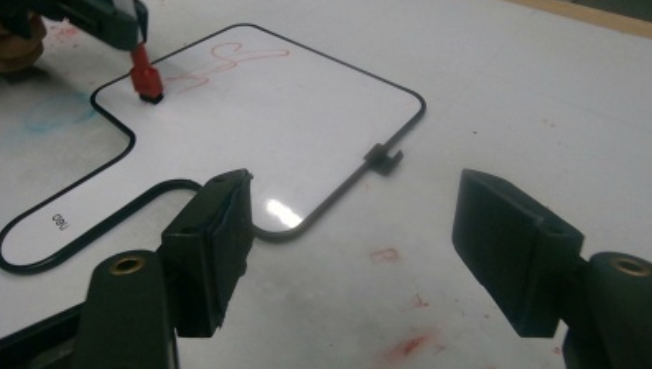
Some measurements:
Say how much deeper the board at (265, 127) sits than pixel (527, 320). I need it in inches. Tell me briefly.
Around 6.4 in deeper.
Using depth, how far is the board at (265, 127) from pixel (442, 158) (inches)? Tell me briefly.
About 4.6 in, straight-line.
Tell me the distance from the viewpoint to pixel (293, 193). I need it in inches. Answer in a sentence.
That's 7.9 in.
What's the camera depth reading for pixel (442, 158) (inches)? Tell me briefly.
About 8.9 in from the camera.
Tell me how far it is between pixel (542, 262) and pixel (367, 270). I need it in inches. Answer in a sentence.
My estimate is 4.3 in.
